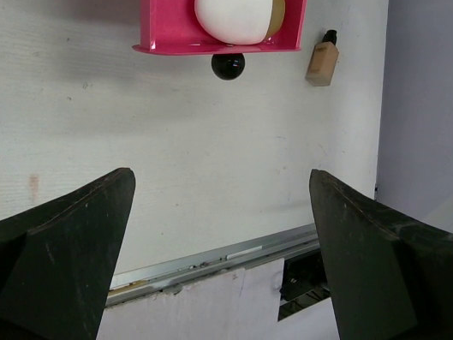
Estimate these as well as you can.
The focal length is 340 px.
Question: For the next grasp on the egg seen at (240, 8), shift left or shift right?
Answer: right

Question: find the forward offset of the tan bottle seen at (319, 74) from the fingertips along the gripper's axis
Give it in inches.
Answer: 14 in

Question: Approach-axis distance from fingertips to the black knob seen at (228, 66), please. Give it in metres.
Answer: 0.15 m

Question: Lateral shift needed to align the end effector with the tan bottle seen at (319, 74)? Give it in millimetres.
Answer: right: 146 mm

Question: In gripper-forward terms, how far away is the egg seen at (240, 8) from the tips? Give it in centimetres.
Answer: 18 cm

